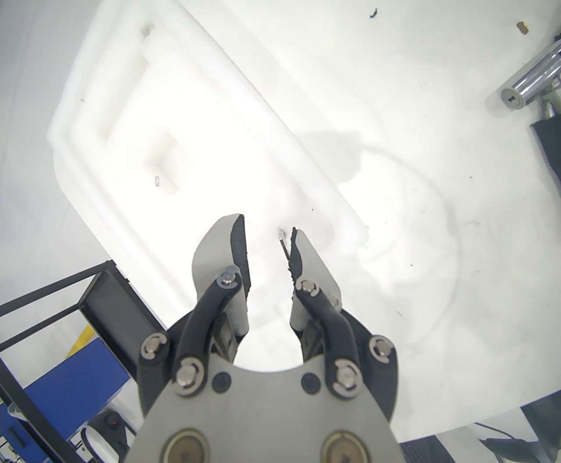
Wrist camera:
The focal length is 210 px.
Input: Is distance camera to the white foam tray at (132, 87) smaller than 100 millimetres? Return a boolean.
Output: False
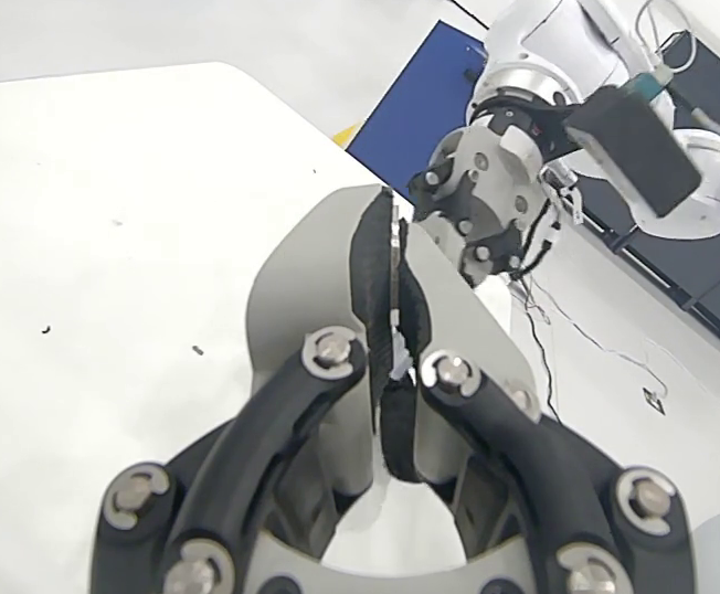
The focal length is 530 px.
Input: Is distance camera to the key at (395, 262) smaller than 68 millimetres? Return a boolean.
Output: False
